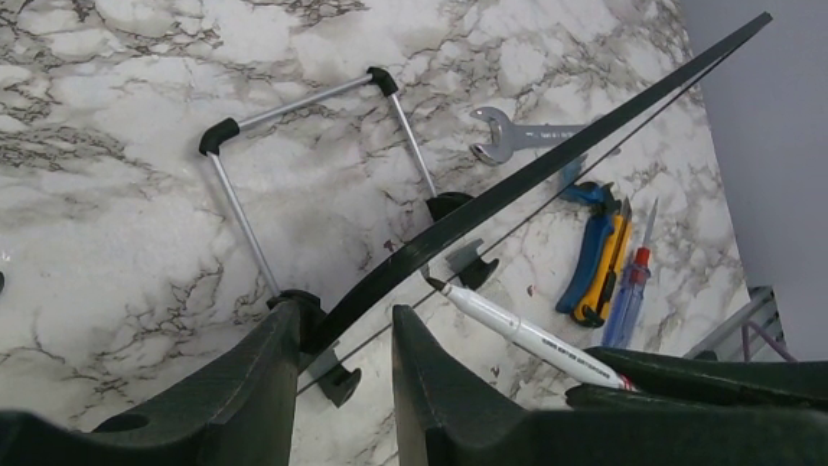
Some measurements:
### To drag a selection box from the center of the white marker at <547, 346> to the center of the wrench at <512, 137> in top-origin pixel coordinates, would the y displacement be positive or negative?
negative

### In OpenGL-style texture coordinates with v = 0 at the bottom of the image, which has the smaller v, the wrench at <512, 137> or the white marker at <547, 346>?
the white marker

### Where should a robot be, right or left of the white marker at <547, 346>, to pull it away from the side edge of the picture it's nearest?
left

